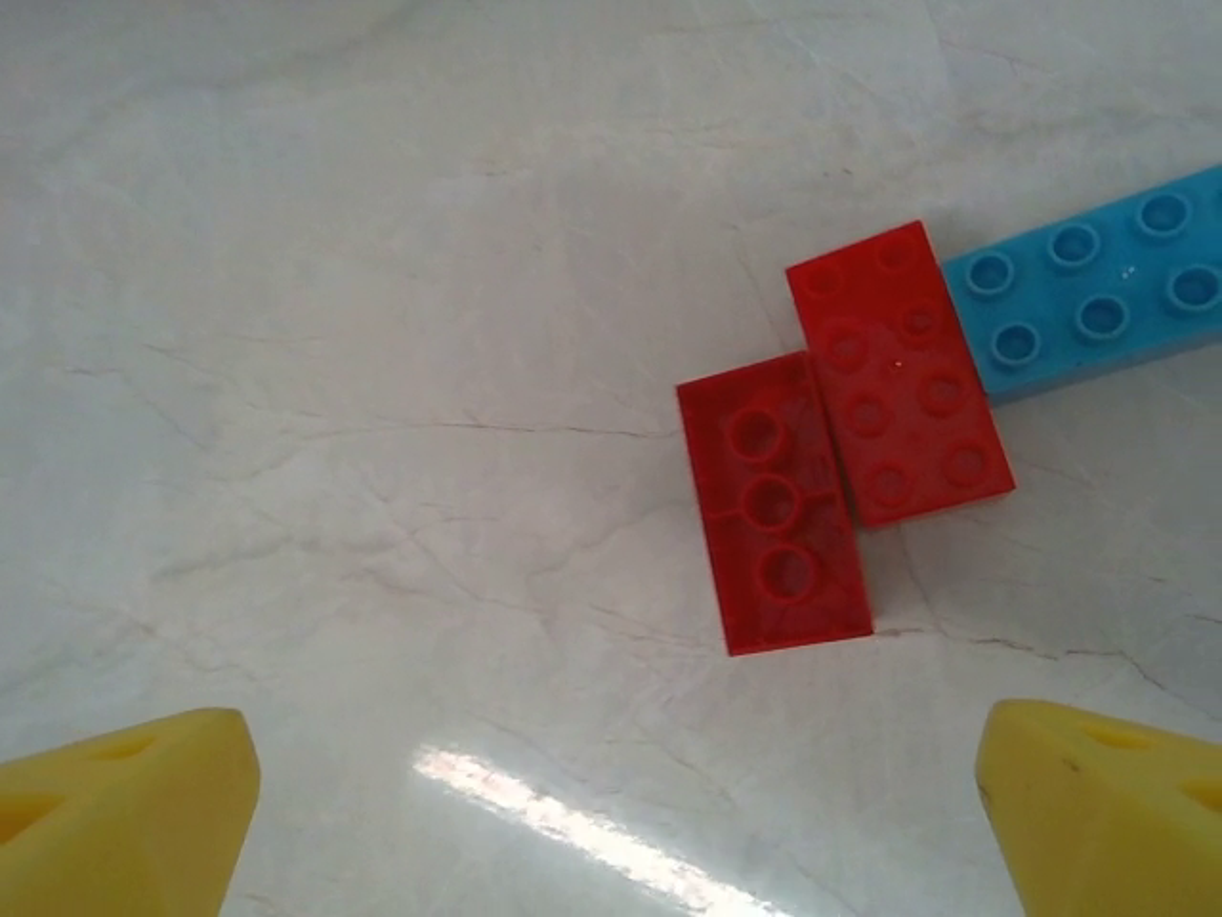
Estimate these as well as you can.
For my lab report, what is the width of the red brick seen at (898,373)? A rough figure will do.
0.03 meters
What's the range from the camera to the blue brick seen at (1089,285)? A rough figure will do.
0.15 meters
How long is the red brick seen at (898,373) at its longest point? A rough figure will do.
0.06 meters
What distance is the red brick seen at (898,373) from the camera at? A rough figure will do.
0.16 meters
